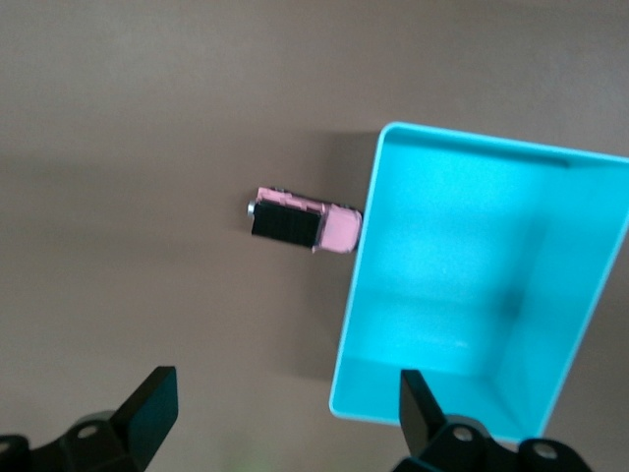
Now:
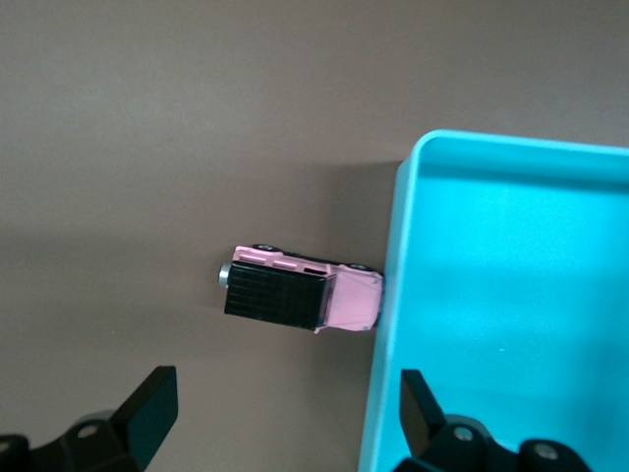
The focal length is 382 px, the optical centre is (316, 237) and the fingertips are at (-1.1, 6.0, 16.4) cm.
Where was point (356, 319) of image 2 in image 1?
[341, 243]
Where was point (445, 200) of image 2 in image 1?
[406, 164]
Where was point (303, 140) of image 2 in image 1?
[309, 111]
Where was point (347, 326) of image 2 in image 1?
[335, 248]
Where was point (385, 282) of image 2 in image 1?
[362, 218]
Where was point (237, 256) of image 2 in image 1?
[260, 196]
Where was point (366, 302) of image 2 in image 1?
[348, 232]
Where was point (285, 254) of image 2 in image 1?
[293, 195]
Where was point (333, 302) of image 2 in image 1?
[326, 231]
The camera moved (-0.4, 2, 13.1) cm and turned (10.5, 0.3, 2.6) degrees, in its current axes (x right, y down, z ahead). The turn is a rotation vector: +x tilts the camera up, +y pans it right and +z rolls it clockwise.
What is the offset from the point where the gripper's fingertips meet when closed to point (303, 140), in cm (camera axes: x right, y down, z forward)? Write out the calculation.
Match in image 1: (309, 111)
Lens distortion: small
Without the rotation = (309, 111) rotated by (-10.5, -0.3, -2.6) degrees = (303, 185)
Shift in y = 185 - 140 = 45 px
Pixels from centre = 185 - 237 = -52 px
Depth = (focal length * move down - pixels from centre * move ahead) / shift = (382 * 2 - (-52) * 13.1) / 45 = (764 - (-681.2)) / 45 = 1445.2 / 45 = 32.1 cm
Right of the camera = (x - centre x) * depth / focal length = (303 - 316) * 32.1 / 382 = -1.1 cm
Down from the camera = (y - centre y) * depth / focal length = (140 - 237) * 32.1 / 382 = -8.2 cm
From the fingertips = (right, down, depth) - fingertips = (-1.1, -8.2, 32.1) - (-1.1, 6.0, 16.4) = (0.0, -14.2, 15.7) cm
Would closing now pinch that exact spot? no
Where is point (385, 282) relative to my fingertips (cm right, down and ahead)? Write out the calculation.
Match in image 1: (362, 218)
Lens distortion: small
Without the rotation = (362, 218) rotated by (-10.5, -0.3, -2.6) degrees = (361, 286)
Shift in x = 361 - 385 = -24 px
Pixels from centre = 361 - 316 = 45 px
Depth = (focal length * move right - pixels from centre * move ahead) / shift = (382 * (-0.4) - 45 * 13.1) / (-24) = (-152.8 - 589.5) / (-24) = -742.3 / (-24) = 30.9 cm
Right of the camera = (x - centre x) * depth / focal length = (385 - 316) * 30.9 / 382 = 5.6 cm
Down from the camera = (y - centre y) * depth / focal length = (282 - 237) * 30.9 / 382 = 3.6 cm
From the fingertips = (right, down, depth) - fingertips = (5.6, 3.6, 30.9) - (-1.1, 6.0, 16.4) = (6.7, -2.4, 14.5) cm
Would closing now pinch that exact spot? no
